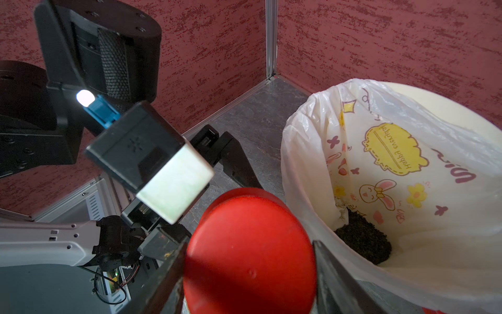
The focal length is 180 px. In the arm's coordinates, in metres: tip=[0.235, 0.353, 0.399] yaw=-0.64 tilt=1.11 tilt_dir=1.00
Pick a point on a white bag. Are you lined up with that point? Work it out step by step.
White bag: at (312, 162)
Going straight down, the gripper lands at: (249, 254)
Gap right in the image ~ 0.075 m
Gap up in the image ~ 0.125 m
Image right, in the arm's axes = (cos(yaw), sin(yaw)) = (cos(-0.64), sin(-0.64)) = (0.802, -0.597)
Image up, in the arm's axes = (-sin(yaw), cos(yaw)) = (0.597, 0.802)
Move = gap right * image right + gap up * image up = 0.075 * (0.802, -0.597) + 0.125 * (0.597, 0.802) = (0.135, 0.055) m
New position = tip + move = (0.235, 0.353) + (0.135, 0.055) = (0.370, 0.408) m
Length of the move = sqrt(0.135**2 + 0.055**2) = 0.146 m
Lined up (within 0.02 m)? 0.146 >= 0.02, so no
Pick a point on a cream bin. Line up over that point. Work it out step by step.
Cream bin: at (448, 108)
Going straight down, the gripper lands at: (249, 254)
Gap right in the image ~ 0.264 m
Gap up in the image ~ 0.178 m
Image right, in the arm's axes = (cos(yaw), sin(yaw)) = (cos(-0.64), sin(-0.64)) = (0.802, -0.597)
Image up, in the arm's axes = (-sin(yaw), cos(yaw)) = (0.597, 0.802)
Move = gap right * image right + gap up * image up = 0.264 * (0.802, -0.597) + 0.178 * (0.597, 0.802) = (0.318, -0.015) m
New position = tip + move = (0.235, 0.353) + (0.318, -0.015) = (0.553, 0.338) m
Length of the move = sqrt(0.318**2 + (-0.015)**2) = 0.318 m
Lined up to begin with (within 0.02 m)? 0.318 >= 0.02, so no
